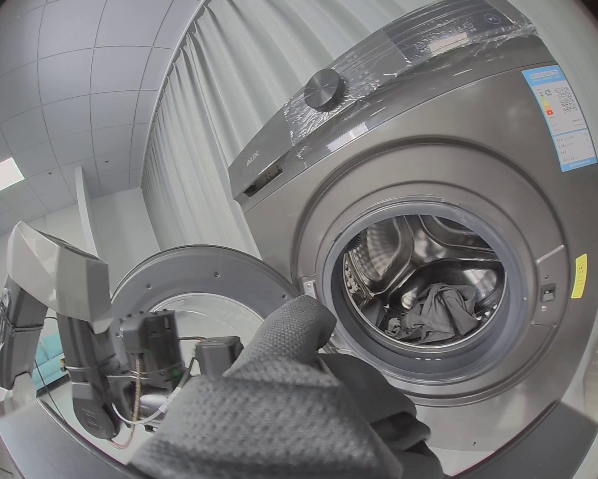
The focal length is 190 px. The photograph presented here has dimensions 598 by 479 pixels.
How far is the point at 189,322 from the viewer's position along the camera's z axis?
28.6 cm

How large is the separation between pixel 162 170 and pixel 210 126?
1.70 meters

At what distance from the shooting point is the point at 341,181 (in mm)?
260

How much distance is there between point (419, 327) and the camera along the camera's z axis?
0.37m

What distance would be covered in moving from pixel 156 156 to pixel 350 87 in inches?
136.22

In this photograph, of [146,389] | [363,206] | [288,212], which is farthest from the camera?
[288,212]

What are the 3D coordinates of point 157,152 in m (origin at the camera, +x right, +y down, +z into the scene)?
(-2.203, -1.407, 2.389)

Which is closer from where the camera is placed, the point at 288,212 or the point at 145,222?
the point at 288,212

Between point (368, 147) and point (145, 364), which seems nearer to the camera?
point (145, 364)

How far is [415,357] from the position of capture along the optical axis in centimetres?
29.7

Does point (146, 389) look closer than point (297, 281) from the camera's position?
Yes

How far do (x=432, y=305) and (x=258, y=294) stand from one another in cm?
36.8

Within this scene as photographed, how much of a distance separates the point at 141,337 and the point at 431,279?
594mm

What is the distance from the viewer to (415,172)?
7.77 inches

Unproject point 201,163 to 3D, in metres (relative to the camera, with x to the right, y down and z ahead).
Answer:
(-0.828, -0.662, 1.461)

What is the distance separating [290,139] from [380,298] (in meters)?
0.54

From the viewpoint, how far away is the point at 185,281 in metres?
0.29

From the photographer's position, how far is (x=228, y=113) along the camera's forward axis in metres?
1.11

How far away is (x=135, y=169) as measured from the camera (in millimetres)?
3145

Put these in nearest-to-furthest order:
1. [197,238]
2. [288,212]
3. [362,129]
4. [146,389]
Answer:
[146,389], [362,129], [288,212], [197,238]

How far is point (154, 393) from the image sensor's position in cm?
10.1

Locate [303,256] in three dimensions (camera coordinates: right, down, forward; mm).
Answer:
(8, 32, 353)

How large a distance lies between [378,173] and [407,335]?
13.46 inches
